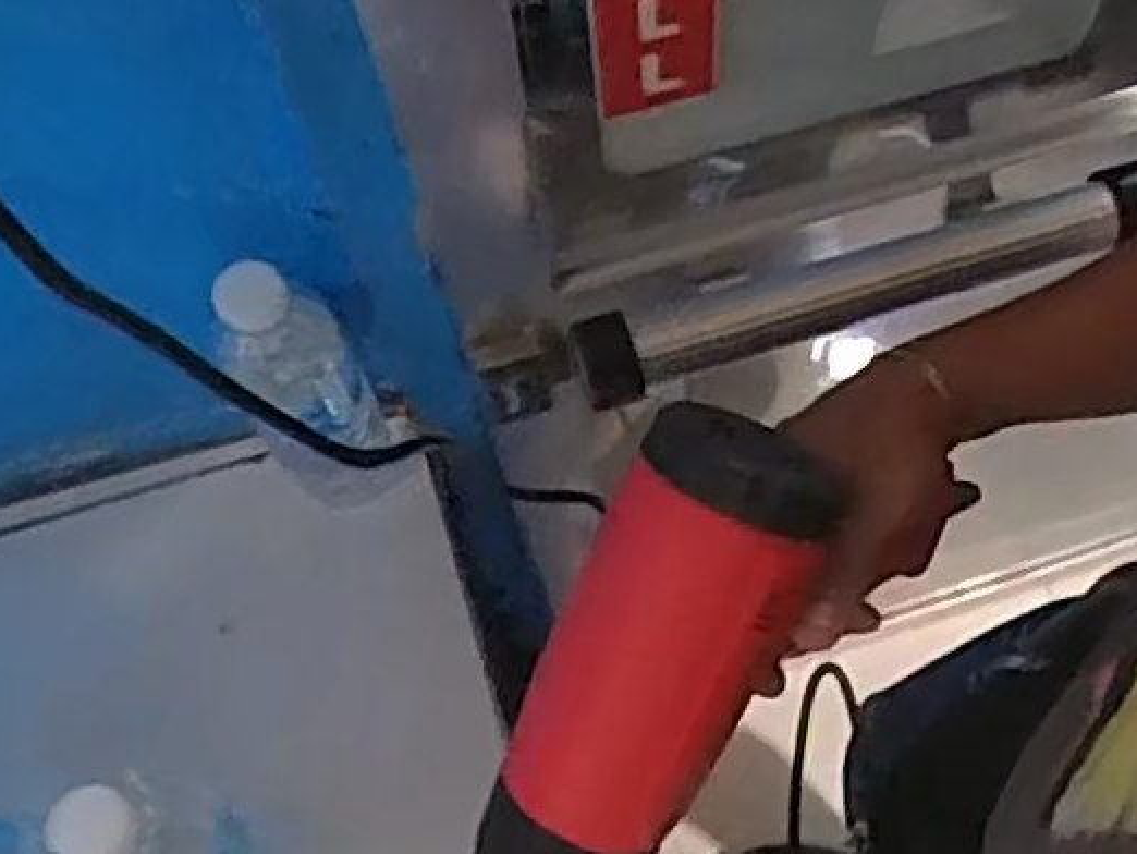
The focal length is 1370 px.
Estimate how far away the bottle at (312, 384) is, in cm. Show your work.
Edge pixels: (226, 266), (375, 498)
Real size ~ 14.2 cm
Size in pixels = sqrt((375 - 226)**2 + (498 - 266)**2) = 276 px
Distance = focal length * real size / size in pixels = 1370 * 14.2 / 276 = 70.5 cm
